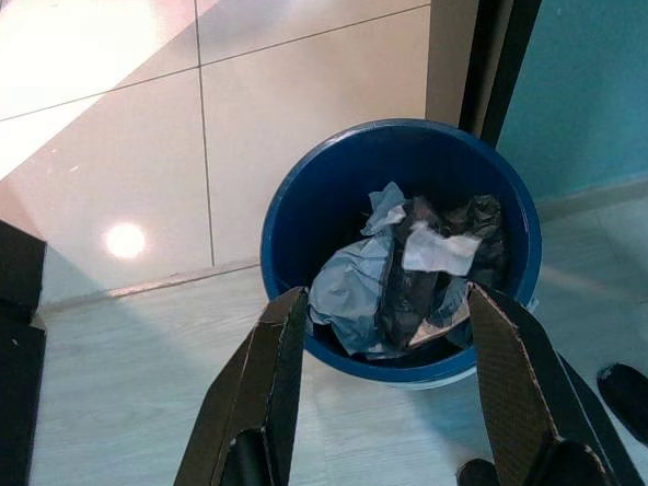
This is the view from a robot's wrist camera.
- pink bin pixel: Can't see any pink bin
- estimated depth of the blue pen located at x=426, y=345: Not in frame
